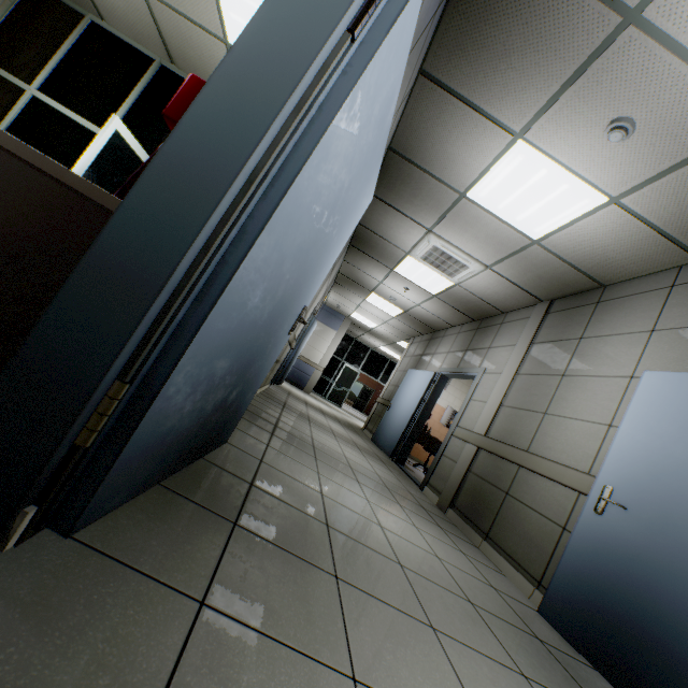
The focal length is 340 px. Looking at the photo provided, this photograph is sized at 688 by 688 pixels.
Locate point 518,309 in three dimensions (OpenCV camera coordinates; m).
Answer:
(2.86, -0.57, 5.63)

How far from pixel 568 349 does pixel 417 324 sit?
5313 mm

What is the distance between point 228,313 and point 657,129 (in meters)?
3.09

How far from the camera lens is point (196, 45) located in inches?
155

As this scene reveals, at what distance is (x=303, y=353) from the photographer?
13078 millimetres

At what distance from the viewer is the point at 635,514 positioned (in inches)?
89.9

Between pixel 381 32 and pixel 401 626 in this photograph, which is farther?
pixel 401 626

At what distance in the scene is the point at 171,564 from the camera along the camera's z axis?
104cm

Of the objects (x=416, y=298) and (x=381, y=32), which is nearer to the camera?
(x=381, y=32)

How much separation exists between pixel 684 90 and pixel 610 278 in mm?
2177

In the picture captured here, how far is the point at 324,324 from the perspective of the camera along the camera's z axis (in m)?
13.2

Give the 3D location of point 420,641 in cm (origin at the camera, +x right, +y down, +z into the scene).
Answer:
(31, 120, 139)

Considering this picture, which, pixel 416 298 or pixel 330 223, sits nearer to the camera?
pixel 330 223

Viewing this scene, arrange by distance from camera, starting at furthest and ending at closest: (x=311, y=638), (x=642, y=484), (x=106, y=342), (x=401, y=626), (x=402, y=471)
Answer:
(x=402, y=471), (x=642, y=484), (x=401, y=626), (x=311, y=638), (x=106, y=342)

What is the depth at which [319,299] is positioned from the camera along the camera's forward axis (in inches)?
312

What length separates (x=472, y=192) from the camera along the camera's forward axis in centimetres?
377

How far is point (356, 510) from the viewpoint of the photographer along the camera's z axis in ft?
8.45

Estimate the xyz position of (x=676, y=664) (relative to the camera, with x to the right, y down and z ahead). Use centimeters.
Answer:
(172, 166, 178)

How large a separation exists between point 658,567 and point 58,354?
3.11 metres

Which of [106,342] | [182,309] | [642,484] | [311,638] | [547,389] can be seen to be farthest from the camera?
[547,389]

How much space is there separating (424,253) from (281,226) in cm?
468

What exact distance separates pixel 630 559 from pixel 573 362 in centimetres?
217

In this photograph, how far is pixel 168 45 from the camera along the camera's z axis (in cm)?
419
